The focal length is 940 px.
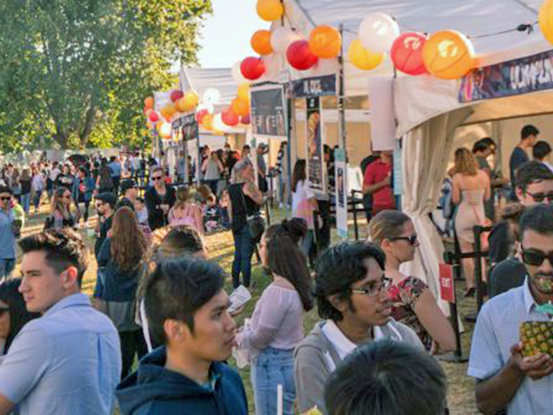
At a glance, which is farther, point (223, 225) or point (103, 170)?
point (103, 170)

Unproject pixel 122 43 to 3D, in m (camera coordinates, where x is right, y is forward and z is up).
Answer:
(-8.71, 53.01, 9.26)

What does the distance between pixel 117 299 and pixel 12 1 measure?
155ft

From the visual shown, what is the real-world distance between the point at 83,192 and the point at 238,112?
10.8m

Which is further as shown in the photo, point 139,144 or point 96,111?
point 139,144

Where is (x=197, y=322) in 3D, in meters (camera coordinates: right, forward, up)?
(-0.24, 2.87, -0.35)

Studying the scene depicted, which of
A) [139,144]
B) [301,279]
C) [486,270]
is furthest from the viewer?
[139,144]

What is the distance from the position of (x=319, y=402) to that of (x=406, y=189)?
288 inches

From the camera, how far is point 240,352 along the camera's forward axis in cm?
545

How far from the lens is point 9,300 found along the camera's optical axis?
177 inches

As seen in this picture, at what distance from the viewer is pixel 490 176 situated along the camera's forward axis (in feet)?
45.6

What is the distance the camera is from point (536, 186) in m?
5.70

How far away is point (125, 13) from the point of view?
5404 centimetres

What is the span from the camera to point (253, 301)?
1232cm

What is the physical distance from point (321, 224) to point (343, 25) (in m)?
3.24

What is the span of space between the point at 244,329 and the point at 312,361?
2.23 metres

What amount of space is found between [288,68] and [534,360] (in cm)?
1047

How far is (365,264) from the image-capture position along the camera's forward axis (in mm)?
3490

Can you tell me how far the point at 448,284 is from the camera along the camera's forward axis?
789 cm

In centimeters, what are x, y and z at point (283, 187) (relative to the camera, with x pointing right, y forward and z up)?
(17, 2412, 51)

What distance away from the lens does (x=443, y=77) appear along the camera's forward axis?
349 inches

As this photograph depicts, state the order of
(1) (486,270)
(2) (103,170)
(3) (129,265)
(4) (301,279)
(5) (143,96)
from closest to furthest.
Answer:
(4) (301,279)
(3) (129,265)
(1) (486,270)
(2) (103,170)
(5) (143,96)

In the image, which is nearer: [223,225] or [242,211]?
[242,211]
